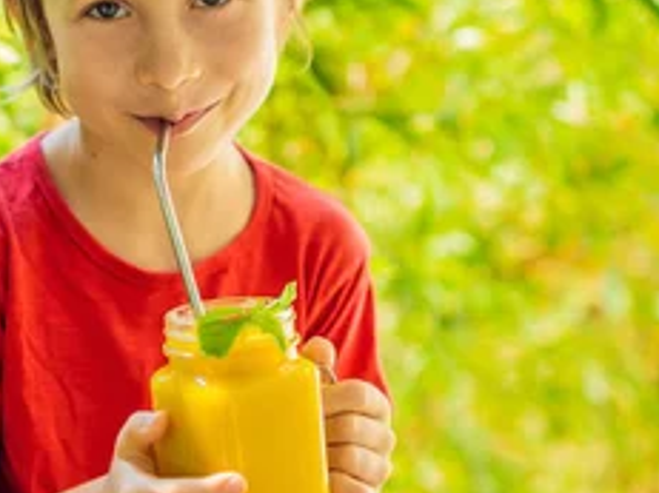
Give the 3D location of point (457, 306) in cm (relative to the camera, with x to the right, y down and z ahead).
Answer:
(13, 6, 203)

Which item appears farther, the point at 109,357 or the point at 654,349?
the point at 654,349

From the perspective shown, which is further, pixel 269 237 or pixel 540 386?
pixel 540 386

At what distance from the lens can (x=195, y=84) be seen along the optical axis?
102 centimetres

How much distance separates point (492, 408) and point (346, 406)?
120 cm

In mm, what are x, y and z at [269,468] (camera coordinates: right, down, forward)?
(-28, 105, 902)

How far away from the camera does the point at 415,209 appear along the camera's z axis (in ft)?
6.92

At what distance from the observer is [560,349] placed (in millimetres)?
2147

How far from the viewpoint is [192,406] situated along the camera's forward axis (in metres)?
0.89

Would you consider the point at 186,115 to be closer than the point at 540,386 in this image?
Yes

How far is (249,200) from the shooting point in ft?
3.81

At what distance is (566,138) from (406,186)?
0.94ft

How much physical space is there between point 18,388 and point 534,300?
121cm

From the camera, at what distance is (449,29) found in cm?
191

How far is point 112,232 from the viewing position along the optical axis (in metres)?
1.11

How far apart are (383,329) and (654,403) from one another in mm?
320

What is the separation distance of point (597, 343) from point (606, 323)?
0.08m

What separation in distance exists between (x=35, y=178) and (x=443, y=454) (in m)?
1.05

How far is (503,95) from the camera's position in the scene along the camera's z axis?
6.34ft

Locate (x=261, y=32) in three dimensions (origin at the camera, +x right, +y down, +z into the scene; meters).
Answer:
(-0.04, -0.12, 1.04)

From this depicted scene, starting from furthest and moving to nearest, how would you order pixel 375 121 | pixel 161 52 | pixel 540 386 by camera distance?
pixel 540 386 > pixel 375 121 > pixel 161 52

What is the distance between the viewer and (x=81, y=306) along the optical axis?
1095mm

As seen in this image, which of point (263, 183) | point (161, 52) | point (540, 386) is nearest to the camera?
point (161, 52)
